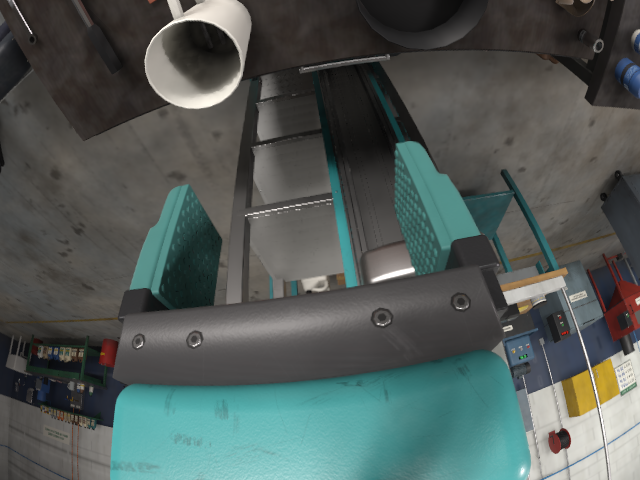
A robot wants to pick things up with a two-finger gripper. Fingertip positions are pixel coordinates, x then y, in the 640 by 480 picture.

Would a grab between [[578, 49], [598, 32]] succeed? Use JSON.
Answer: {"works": true}

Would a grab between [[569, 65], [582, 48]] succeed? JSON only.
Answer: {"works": false, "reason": "misses"}

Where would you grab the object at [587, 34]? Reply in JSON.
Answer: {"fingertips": [[583, 48], [593, 28]]}

